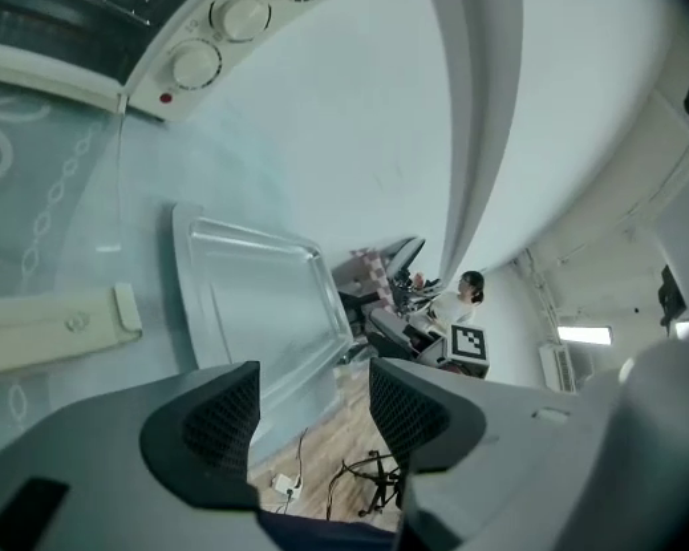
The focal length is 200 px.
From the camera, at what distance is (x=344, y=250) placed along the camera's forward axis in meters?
1.374

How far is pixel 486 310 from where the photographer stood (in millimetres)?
3522

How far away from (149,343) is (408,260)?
1576 mm

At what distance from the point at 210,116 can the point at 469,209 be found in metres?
1.501

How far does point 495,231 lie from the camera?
4.813 ft

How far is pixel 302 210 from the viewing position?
0.855 meters

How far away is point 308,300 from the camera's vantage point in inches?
13.18

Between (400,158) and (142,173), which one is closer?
(142,173)

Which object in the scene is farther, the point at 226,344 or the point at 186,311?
the point at 226,344

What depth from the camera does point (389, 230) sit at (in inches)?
50.60

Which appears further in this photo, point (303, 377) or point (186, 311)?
point (303, 377)

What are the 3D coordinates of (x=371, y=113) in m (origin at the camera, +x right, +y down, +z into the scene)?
(0.096, -0.499, 0.513)

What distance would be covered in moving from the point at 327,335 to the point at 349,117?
60.9 cm

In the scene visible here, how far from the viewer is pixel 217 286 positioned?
0.178 metres

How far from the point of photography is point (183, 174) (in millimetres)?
168

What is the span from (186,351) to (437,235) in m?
1.725

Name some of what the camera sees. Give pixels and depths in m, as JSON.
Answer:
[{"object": "tray", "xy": [251, 302], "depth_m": 0.217}]

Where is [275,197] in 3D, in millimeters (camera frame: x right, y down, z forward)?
(-133, -153, 358)
